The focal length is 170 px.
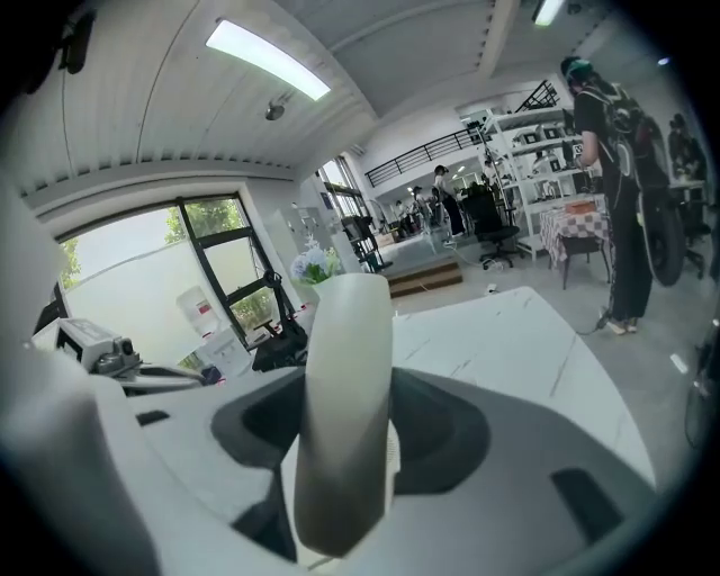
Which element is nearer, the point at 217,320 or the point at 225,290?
the point at 217,320

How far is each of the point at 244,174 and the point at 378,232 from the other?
4.209 metres

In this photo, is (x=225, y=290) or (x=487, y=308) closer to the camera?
(x=487, y=308)

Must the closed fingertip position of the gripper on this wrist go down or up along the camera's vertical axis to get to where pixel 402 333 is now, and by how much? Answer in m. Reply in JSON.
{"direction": "down", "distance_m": 0.086}

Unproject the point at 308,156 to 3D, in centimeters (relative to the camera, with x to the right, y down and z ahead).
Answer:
(-83.4, -248.7, 269.8)

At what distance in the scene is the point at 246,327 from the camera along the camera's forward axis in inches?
84.11

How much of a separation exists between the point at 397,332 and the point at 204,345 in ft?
5.290

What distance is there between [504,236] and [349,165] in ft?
17.895

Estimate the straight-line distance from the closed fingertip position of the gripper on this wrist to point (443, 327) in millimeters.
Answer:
416

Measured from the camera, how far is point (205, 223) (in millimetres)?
1798

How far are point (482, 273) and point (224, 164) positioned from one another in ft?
12.687

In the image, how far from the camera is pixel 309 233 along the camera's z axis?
2.441m

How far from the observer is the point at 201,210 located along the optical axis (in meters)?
1.761

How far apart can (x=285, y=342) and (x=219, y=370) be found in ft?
2.215

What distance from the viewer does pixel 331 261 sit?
467 mm

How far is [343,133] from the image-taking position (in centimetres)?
223.2

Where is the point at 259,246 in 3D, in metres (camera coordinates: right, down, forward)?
(-1.494, -0.658, 2.479)

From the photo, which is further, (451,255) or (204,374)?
(451,255)

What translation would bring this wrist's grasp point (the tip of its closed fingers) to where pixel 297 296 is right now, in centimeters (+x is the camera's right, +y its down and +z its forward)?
(-86.5, 7.9, 249.7)

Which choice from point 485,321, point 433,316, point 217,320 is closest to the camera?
point 485,321

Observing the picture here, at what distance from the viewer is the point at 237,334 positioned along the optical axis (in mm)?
1918

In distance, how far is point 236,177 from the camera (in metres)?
1.972

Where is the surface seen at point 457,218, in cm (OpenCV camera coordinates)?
(217.9, -144.8, 307.9)

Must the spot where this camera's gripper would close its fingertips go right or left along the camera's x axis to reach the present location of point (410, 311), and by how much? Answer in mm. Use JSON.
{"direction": "right", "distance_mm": 735}

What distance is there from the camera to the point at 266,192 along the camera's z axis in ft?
7.934

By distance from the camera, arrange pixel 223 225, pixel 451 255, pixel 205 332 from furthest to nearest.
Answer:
1. pixel 451 255
2. pixel 223 225
3. pixel 205 332

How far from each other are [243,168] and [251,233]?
1024 mm
